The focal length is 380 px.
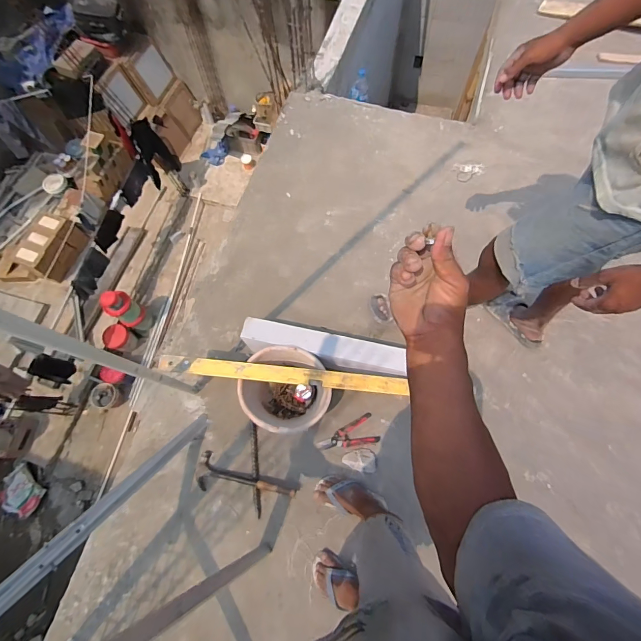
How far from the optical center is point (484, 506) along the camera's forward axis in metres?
0.351

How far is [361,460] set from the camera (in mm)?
1282

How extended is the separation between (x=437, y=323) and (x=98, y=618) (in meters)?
1.484

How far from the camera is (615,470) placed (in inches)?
48.21

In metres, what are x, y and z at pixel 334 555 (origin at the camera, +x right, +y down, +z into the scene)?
(0.044, 0.741, 1.186)

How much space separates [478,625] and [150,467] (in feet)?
3.531

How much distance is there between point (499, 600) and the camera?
0.248 metres

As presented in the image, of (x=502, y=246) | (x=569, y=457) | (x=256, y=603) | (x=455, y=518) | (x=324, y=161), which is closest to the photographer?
(x=455, y=518)

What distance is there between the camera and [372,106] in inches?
73.73

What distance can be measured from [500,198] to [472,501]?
1618mm

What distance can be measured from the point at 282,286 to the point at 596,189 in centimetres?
109.2

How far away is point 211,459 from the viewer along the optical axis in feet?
4.289

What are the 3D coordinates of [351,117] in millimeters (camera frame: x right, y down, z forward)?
(153, -991, 1841)

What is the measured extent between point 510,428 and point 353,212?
1062 mm

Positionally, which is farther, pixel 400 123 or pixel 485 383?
pixel 400 123

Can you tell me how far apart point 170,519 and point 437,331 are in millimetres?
1256

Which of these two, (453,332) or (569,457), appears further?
(569,457)

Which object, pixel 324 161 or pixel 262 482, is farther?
pixel 324 161

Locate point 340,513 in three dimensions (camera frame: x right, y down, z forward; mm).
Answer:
(65, 621, 1214)

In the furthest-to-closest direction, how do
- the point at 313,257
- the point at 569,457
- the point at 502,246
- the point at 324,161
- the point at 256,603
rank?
the point at 324,161
the point at 313,257
the point at 569,457
the point at 256,603
the point at 502,246

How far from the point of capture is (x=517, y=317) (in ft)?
4.604

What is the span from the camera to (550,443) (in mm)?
1297

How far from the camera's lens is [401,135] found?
1.802 meters
